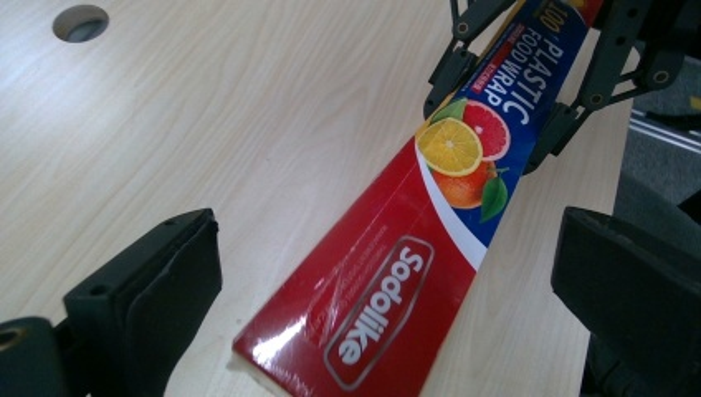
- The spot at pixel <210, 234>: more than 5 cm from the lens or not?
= Yes.
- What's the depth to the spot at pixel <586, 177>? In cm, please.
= 31.2
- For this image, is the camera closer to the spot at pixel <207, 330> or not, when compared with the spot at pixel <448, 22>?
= Yes.
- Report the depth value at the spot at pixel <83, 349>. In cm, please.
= 5.7
